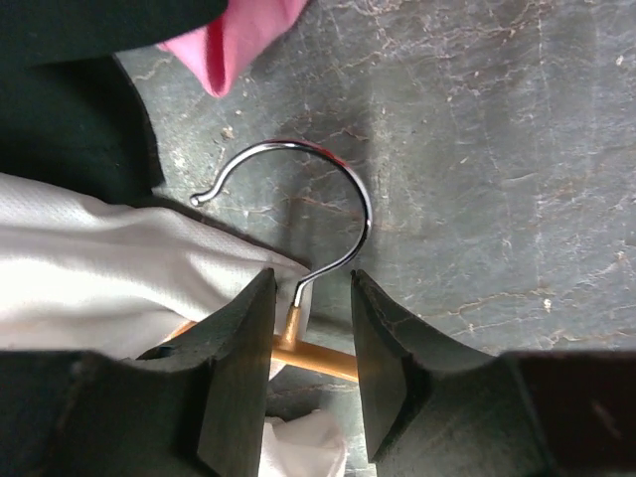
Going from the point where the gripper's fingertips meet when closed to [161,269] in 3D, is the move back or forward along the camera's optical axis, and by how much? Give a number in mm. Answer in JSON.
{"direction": "back", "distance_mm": 20}

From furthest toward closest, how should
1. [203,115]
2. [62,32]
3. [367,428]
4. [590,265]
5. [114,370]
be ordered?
1. [590,265]
2. [203,115]
3. [367,428]
4. [62,32]
5. [114,370]

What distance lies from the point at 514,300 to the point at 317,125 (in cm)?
10.7

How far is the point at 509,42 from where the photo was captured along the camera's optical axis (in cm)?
12.4

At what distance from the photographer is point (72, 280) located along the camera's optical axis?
0.390 ft

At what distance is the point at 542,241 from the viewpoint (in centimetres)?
15.0

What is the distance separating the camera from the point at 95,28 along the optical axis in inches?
3.47

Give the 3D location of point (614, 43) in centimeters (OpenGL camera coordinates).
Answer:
(9.6, 6.4, -12.5)

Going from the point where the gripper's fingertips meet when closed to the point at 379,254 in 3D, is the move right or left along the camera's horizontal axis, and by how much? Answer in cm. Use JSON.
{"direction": "right", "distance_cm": 2.6}

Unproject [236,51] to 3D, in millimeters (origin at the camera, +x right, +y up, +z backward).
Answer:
(-22, 50, -102)

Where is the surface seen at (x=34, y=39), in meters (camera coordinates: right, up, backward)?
(-0.067, 0.047, -0.091)

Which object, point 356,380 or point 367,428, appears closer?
point 367,428

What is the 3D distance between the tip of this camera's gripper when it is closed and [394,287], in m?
0.033

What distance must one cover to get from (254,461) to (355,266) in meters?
0.077

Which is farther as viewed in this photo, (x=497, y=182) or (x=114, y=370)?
(x=497, y=182)

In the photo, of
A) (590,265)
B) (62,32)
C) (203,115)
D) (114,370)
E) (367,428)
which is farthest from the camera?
(590,265)

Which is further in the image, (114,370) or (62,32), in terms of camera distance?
(62,32)

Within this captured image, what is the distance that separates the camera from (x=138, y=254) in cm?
12.8

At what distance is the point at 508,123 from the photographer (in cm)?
13.4

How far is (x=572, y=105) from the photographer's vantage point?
132 mm

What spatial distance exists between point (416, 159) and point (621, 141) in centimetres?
7.3

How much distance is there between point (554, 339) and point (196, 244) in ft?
0.506

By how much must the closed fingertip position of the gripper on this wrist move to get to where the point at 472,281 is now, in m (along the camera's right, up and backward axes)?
(0.064, 0.000, -0.006)

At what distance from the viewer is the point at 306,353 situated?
0.479 ft

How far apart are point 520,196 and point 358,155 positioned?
0.063 meters

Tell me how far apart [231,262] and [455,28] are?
0.355 ft

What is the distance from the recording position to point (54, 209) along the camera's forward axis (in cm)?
11.7
